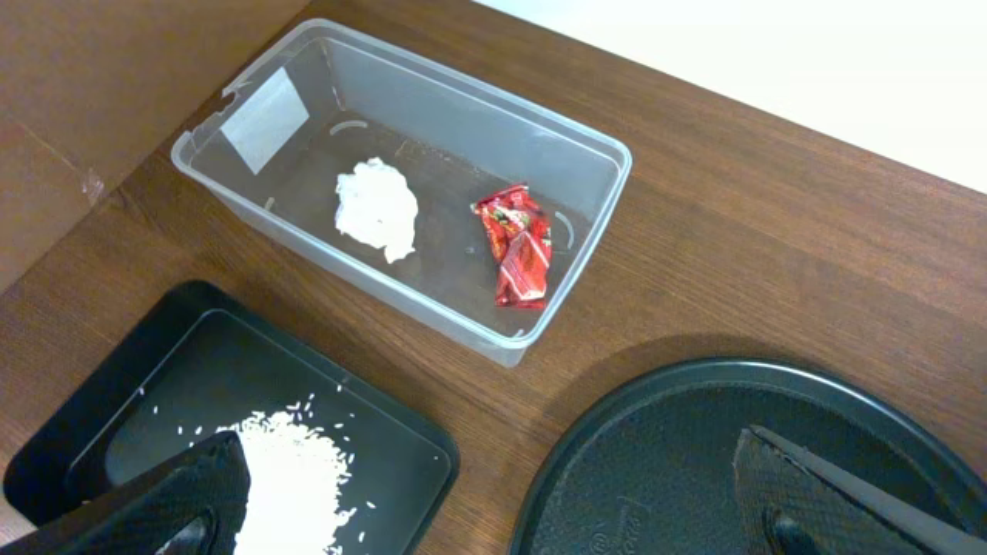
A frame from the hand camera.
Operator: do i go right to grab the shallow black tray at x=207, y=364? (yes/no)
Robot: No
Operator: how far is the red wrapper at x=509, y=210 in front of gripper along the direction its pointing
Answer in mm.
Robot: Looks like 344 mm.
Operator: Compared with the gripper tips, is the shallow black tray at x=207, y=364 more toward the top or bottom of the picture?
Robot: The shallow black tray at x=207, y=364 is nearer the top of the picture than the gripper tips.
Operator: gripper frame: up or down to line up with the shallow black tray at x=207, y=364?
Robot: For pointing at the shallow black tray at x=207, y=364, the required vertical shift in the gripper's own frame is down.
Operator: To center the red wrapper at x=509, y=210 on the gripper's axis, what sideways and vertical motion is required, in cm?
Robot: To line the gripper up with the red wrapper at x=509, y=210 in its own frame, it should move 1 cm to the right and 7 cm down.
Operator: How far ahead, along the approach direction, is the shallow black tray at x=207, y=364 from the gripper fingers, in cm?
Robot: That'd be 26 cm.
